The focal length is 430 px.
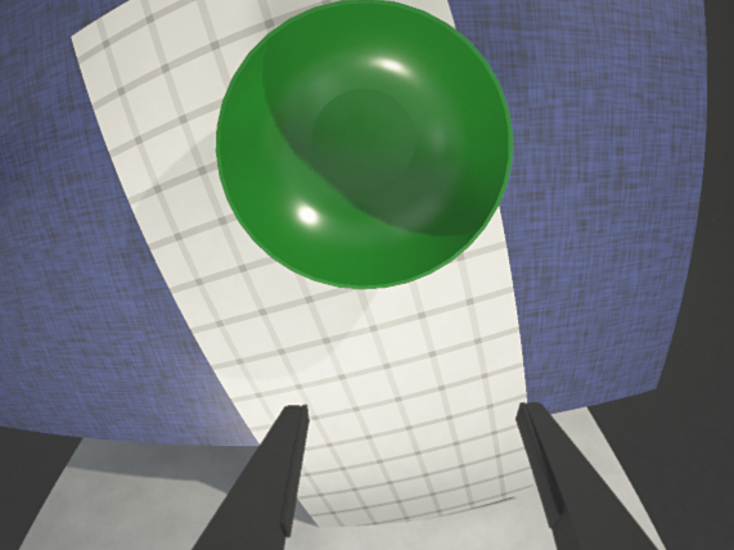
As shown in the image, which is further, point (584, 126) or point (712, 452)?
point (712, 452)

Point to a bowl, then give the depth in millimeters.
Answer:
(364,144), 317 millimeters

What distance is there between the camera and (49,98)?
0.951ft

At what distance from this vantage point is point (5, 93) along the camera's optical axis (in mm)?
282

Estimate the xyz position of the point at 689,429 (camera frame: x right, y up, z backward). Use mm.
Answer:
(1467, -719, -1462)

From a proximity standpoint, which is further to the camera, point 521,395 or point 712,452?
point 712,452

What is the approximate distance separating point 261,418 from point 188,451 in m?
0.37

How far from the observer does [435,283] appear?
0.37 metres

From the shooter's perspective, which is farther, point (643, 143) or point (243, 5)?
point (643, 143)

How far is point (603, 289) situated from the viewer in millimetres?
382

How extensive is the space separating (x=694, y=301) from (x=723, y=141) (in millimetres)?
550

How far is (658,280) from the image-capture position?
0.38 m

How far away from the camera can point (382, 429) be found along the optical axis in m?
0.45

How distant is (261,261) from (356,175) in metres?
0.11

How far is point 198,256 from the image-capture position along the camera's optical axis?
35.9cm

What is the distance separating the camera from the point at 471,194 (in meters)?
0.30

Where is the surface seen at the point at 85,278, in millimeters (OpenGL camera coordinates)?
(-286, -5, -367)

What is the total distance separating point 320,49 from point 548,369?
37.8cm
